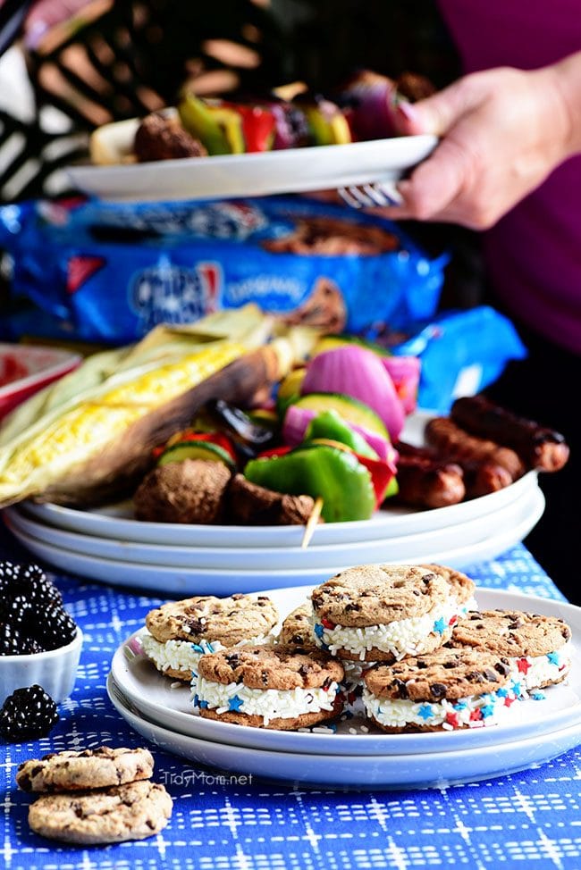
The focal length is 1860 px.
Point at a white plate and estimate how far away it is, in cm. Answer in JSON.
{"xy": [282, 555], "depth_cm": 88.8}
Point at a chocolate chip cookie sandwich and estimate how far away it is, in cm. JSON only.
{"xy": [383, 613], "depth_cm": 71.1}
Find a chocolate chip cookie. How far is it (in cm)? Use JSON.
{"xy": [440, 691], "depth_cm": 69.8}
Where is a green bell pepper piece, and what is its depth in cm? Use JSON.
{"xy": [319, 480], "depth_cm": 91.7}
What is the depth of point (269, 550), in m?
0.89
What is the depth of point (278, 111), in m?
1.08
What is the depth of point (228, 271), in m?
1.30
